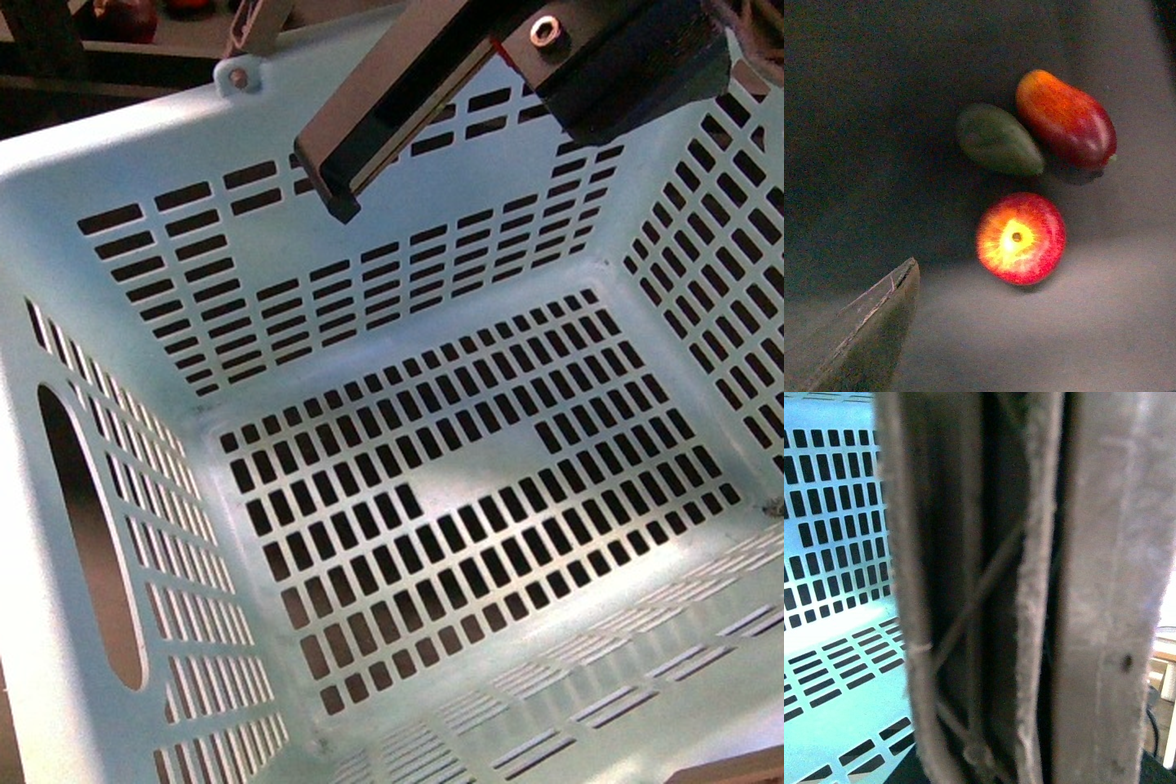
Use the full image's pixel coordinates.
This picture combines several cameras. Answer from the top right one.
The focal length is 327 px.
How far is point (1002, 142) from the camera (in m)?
0.300
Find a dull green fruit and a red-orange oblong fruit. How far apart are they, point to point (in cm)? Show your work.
Dull green fruit: at (999, 141), depth ≈ 30.1 cm
Red-orange oblong fruit: at (1067, 117), depth ≈ 29.8 cm
Offset across the image ≈ 6.5 cm
Depth offset = 30.1 - 29.8 = 0.3 cm
Distance = sqrt(offset across the image^2 + depth offset^2) = sqrt(6.5^2 + 0.3^2) = 6.5 cm
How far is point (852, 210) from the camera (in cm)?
34.2
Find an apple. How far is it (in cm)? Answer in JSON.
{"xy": [1019, 236], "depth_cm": 25.4}
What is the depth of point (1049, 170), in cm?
33.9
